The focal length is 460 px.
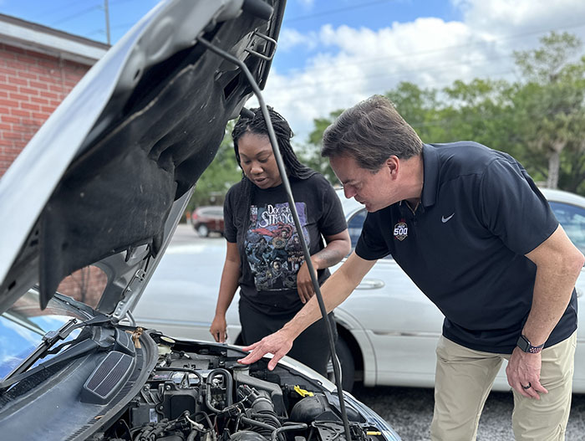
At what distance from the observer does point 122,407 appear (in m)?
1.38

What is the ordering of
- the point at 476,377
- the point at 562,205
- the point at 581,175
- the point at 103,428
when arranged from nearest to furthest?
the point at 103,428 < the point at 476,377 < the point at 562,205 < the point at 581,175

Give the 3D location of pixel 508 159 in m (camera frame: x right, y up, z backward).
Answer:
(0.80, 0.23, -1.71)

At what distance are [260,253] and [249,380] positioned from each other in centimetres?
67

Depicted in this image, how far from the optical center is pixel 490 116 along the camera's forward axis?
101 feet

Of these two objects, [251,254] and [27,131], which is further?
[27,131]

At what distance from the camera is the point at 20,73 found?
4840 mm

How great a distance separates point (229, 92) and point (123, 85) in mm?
652

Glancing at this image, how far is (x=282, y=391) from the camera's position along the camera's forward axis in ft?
6.15

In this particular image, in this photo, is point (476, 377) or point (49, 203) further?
point (476, 377)

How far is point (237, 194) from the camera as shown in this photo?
2473mm

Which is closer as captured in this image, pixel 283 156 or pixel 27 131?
pixel 283 156

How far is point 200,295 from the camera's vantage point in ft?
10.9

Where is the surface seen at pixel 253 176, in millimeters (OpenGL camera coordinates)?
(-190, 213, -2250)

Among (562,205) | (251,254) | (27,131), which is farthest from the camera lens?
(27,131)

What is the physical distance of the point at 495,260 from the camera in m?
1.74

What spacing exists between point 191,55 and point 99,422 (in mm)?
1020

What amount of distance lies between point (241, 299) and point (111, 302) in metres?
0.67

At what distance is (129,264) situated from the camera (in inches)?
80.6

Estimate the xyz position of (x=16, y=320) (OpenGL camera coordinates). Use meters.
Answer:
(-1.13, -0.41, -1.87)

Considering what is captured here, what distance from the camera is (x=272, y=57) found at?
1477mm

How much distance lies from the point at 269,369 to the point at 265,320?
1.68 feet

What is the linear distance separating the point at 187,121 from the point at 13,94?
460 cm
